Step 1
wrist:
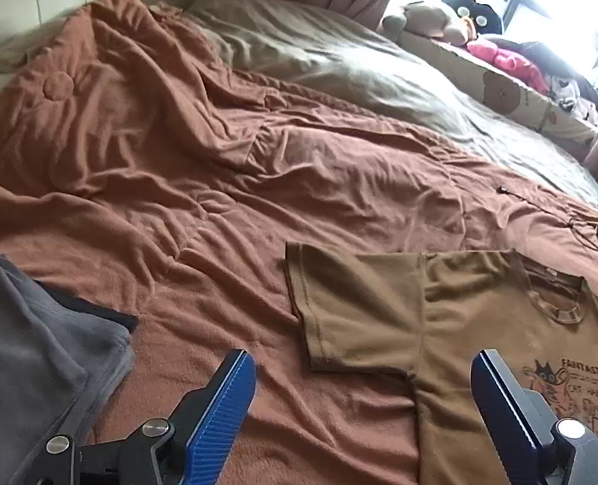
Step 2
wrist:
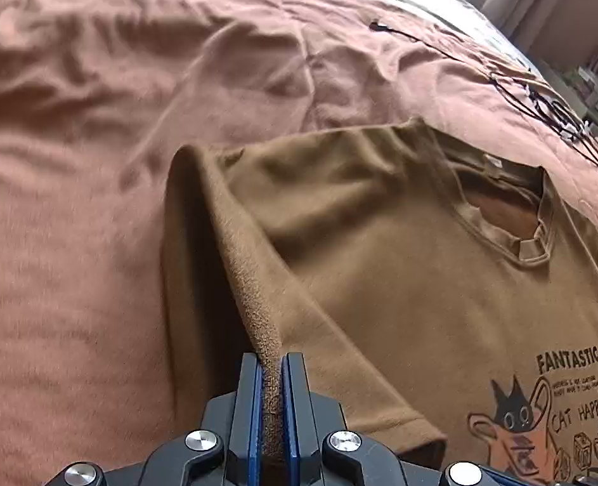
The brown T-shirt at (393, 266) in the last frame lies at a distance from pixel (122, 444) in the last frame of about 17.3 centimeters.
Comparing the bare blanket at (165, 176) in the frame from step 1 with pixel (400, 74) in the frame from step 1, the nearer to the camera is the bare blanket at (165, 176) in the frame from step 1.
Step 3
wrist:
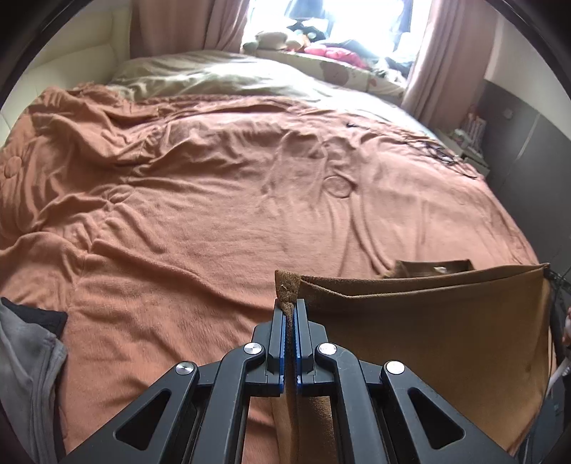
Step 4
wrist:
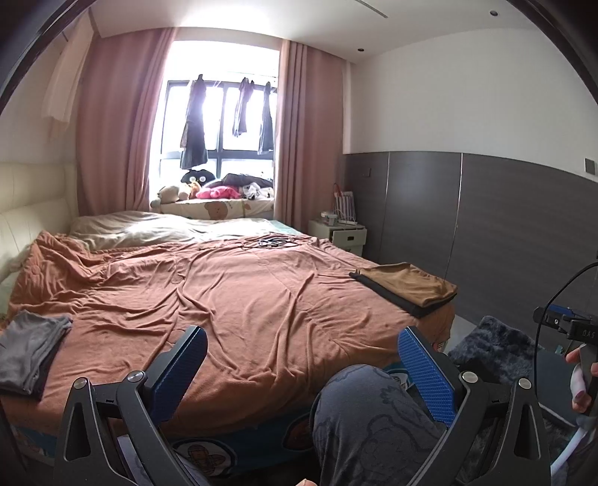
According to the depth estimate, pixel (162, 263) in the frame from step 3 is 21.5 centimeters from the camera.
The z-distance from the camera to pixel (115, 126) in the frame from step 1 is 47.1 centimeters.
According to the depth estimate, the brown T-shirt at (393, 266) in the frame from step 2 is 22.9 centimeters from the camera.
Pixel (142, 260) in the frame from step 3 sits 21.2 centimeters from the camera.
